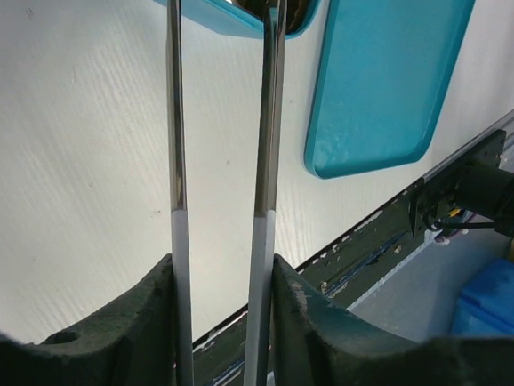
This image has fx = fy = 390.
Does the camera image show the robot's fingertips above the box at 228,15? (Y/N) N.
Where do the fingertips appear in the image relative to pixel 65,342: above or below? Above.
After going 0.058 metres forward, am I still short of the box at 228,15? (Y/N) Y.
